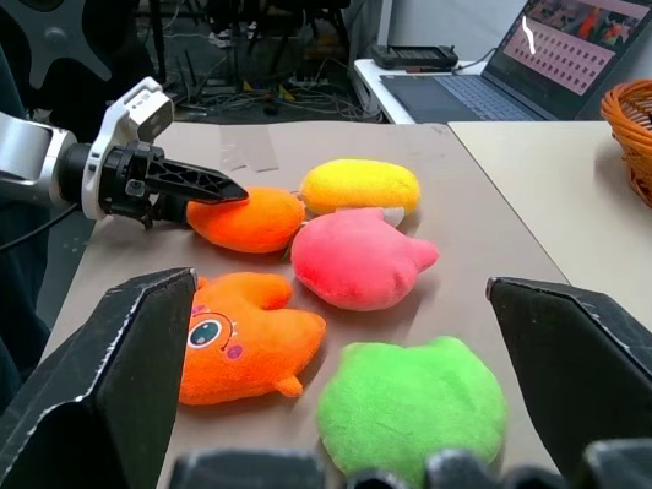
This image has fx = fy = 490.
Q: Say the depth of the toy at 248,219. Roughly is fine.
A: About 37 cm from the camera.
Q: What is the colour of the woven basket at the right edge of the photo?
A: Orange-brown
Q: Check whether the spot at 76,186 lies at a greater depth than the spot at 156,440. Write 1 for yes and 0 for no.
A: 1
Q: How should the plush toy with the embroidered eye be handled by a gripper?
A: It should be grasped gently around its body, as it is soft and will compress under light pressure.
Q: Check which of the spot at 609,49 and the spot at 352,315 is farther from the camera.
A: The spot at 609,49 is further.
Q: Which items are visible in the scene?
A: The scene contains several plush toys, a robotic arm with a gripper, a laptop, a woven basket, tables and cables.
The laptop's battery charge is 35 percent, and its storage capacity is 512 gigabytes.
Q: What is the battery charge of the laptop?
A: The battery charge of the laptop is 35 percent.
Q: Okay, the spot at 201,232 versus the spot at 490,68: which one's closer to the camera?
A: The spot at 201,232.
